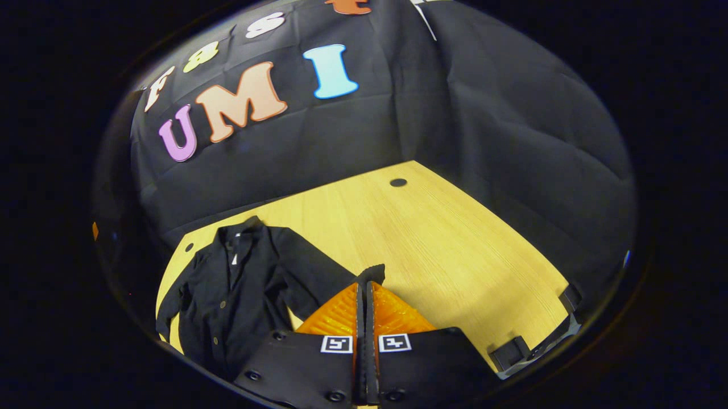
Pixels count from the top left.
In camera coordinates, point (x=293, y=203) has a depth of 60.5 centimeters.
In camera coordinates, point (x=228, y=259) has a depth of 42.4 centimeters.
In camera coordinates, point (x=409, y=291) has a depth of 27.3 centimeters.
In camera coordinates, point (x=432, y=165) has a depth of 74.5 centimeters.
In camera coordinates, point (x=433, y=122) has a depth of 61.9 centimeters.
